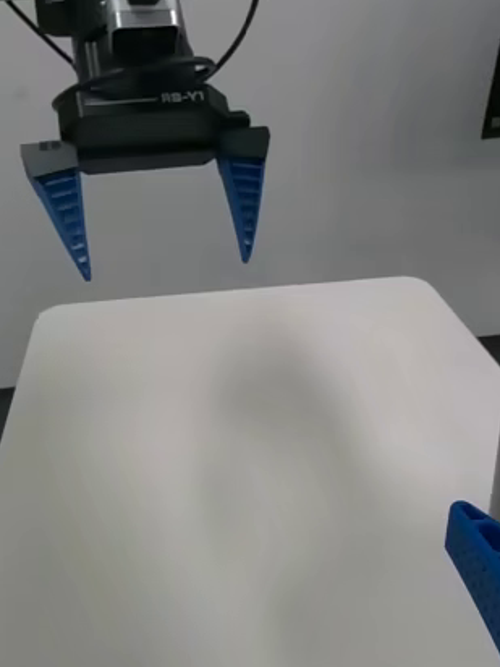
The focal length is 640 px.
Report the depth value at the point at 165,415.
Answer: 0.73 m
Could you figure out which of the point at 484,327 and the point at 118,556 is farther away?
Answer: the point at 484,327
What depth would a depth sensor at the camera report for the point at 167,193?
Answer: 1.74 m
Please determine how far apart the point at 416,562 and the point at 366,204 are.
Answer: 1.46 m
